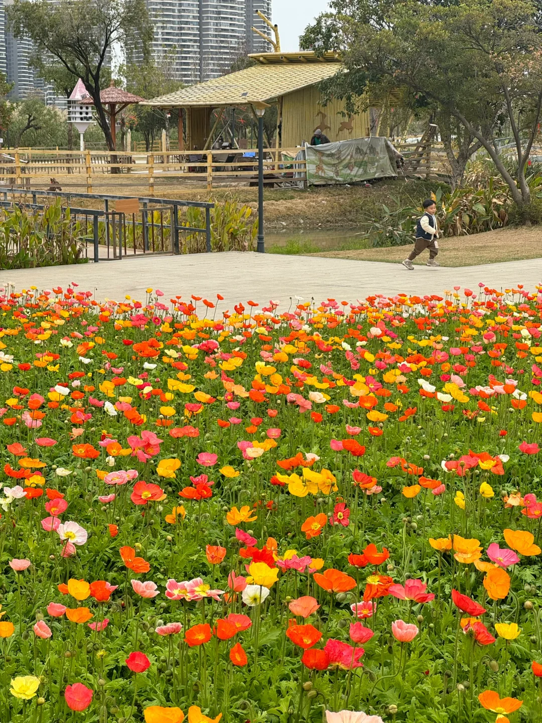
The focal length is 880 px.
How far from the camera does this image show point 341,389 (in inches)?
199

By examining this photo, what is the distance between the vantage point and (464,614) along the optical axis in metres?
2.24

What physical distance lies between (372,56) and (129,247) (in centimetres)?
1515

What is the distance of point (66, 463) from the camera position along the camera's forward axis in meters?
3.86

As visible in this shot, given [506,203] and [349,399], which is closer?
[349,399]

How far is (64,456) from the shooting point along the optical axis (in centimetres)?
392

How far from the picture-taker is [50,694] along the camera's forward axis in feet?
6.87

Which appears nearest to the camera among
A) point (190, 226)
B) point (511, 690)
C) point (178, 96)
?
point (511, 690)

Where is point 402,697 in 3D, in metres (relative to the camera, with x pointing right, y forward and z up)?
(0.31, 2.09, -0.80)

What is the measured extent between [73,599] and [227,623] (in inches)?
36.1

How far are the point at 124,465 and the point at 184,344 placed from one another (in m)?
2.68

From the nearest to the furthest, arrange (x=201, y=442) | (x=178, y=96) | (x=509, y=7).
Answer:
(x=201, y=442), (x=509, y=7), (x=178, y=96)

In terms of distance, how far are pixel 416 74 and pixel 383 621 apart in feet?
92.7

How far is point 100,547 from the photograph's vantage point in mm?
2959

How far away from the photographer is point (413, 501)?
3.45 m

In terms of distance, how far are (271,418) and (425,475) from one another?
1.02 m

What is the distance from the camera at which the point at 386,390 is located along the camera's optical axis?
3727 millimetres

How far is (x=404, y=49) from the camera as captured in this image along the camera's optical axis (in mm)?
28391

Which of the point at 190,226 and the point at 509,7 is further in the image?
the point at 509,7

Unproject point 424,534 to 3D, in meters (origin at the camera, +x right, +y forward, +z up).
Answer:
(0.54, 3.07, -0.60)

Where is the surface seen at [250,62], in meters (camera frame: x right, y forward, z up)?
(-1.73, 73.12, 24.88)

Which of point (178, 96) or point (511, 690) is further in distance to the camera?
point (178, 96)

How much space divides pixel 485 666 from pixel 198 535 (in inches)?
44.5
